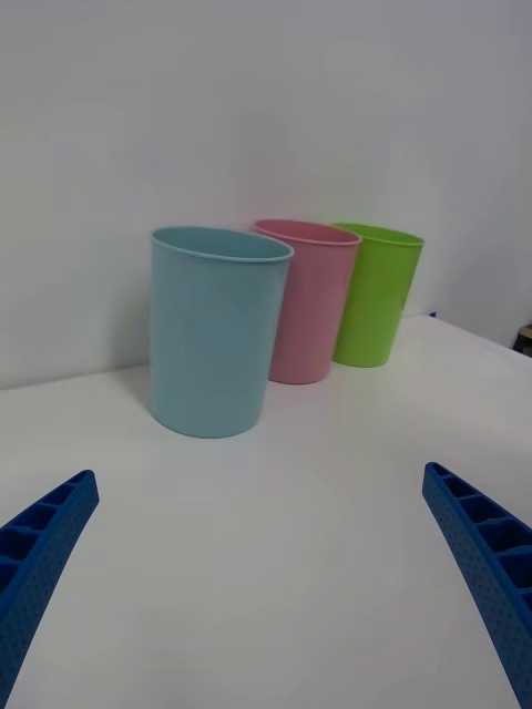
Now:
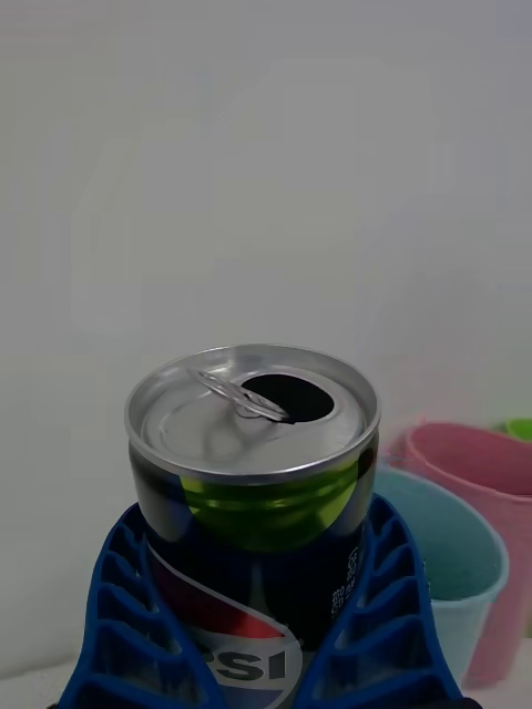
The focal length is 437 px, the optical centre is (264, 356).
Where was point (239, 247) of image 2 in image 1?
[110, 49]
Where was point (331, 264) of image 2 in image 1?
[186, 72]
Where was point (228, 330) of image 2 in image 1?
[109, 122]
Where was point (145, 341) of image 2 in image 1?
[44, 124]
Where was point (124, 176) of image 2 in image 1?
out of view
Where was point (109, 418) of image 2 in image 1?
[23, 187]
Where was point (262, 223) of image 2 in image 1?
[126, 29]
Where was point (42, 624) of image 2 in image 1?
out of view
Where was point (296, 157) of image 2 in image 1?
out of view
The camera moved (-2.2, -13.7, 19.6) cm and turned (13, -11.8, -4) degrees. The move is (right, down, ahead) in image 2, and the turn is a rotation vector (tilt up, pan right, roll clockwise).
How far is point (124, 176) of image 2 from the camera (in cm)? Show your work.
Match in image 1: out of view, so can't triangulate
Depth ≈ 32.4 cm
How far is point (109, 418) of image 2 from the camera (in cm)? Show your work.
Match in image 1: (23, 187)
Lens distortion: small
With the camera's turn undone = (23, 187) rotated by (-13, 11.8, 4) degrees = (147, 291)
Shift in y = 291 − 418 = -127 px
Pixels from centre = 291 − 356 = -65 px
Depth = (focal length × move down − pixels from centre × move ahead) / shift = (437 × (-13.7) − (-65) × 19.6) / (-127) = (-5986.9 − (-1274)) / (-127) = -4712.9 / (-127) = 37.1 cm
